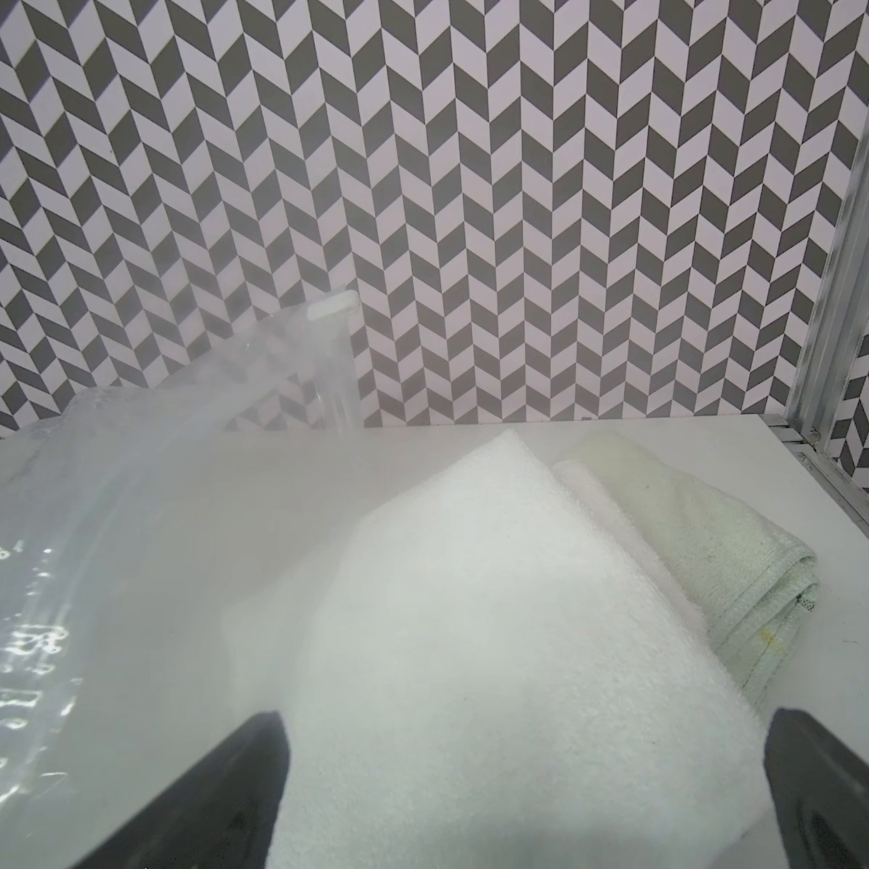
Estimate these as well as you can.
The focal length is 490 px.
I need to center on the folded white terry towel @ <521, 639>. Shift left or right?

right

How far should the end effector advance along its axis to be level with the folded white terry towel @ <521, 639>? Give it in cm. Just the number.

7.0

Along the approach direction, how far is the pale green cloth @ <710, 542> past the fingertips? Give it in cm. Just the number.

17.6

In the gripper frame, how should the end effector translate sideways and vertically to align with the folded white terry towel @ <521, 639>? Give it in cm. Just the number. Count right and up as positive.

[1.6, -5.6]

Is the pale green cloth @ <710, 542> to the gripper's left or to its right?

right

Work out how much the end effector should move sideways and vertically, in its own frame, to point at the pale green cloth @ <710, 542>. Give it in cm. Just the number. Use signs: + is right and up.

[14.1, -9.6]

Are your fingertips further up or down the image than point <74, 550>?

down

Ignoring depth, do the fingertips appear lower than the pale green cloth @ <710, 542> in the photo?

yes

